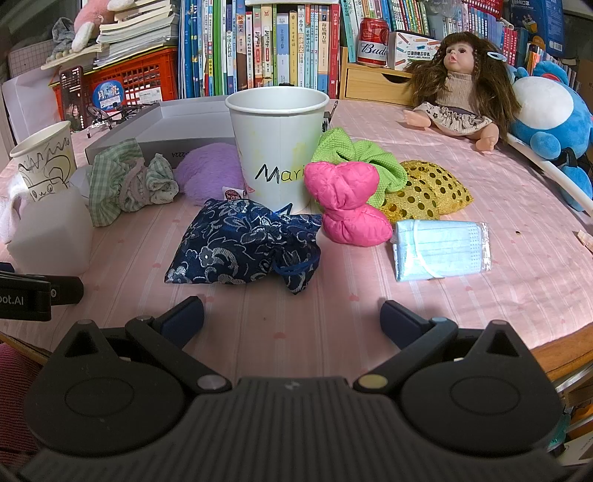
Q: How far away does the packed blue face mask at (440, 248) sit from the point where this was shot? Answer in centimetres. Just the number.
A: 16.6
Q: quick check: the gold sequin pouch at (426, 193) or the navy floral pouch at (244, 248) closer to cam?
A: navy floral pouch
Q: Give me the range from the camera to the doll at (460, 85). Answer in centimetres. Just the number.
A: 38.1
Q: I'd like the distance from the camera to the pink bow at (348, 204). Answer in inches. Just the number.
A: 6.2
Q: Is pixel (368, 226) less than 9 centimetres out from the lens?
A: no
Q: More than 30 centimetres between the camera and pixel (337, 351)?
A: no
